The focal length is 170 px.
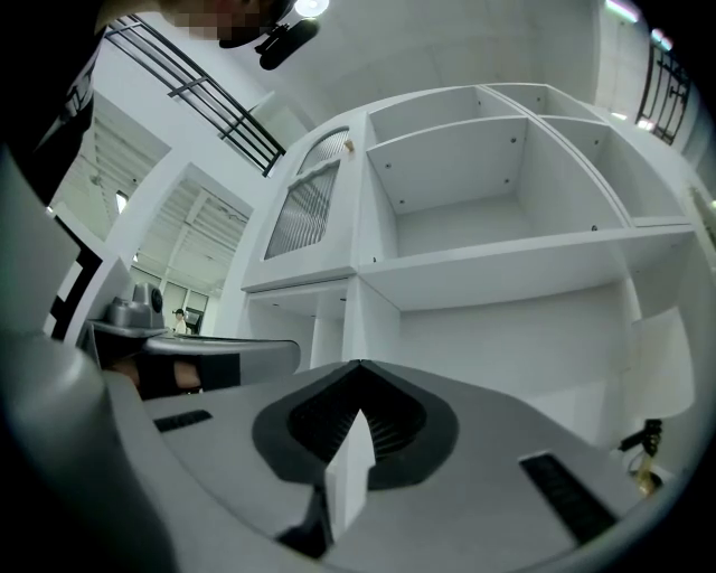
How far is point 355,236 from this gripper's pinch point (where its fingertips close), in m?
0.173

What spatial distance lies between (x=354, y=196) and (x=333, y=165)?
177mm

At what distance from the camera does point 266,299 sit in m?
0.313

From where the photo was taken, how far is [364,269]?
0.711 feet

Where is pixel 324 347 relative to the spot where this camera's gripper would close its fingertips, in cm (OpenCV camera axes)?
(-9.5, 14.0, 36.0)

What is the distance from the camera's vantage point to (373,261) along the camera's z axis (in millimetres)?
271

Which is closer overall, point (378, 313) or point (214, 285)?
point (378, 313)

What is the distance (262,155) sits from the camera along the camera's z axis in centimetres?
179.0

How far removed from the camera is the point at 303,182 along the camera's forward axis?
15.90 inches

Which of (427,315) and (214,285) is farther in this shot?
(214,285)

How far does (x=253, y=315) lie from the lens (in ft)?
1.091

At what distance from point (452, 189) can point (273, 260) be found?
486mm

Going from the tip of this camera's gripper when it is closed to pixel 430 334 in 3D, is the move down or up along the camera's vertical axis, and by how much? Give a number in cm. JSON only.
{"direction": "down", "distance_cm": 6.6}

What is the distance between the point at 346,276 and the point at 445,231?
0.353 m

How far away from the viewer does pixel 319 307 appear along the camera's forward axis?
34.1cm

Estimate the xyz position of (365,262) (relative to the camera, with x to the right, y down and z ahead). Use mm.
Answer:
(8, -27, 242)

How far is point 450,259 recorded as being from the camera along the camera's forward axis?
0.168m

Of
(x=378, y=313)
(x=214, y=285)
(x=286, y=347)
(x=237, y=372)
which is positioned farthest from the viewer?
(x=214, y=285)

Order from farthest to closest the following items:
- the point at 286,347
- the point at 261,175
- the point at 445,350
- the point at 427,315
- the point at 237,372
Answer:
the point at 261,175 → the point at 427,315 → the point at 445,350 → the point at 286,347 → the point at 237,372

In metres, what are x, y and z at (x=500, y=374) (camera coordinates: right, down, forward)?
(0.283, 0.188, 0.256)

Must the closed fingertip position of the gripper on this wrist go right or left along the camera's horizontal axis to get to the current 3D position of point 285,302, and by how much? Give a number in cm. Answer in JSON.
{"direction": "left", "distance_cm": 14.3}

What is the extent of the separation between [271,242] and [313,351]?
329 mm

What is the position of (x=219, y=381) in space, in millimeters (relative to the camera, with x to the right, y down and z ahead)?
(-76, 54, 68)

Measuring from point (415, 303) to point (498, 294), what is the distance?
158mm

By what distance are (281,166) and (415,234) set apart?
81.95 inches

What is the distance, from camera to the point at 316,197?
341 mm

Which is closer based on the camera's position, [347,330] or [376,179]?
[347,330]
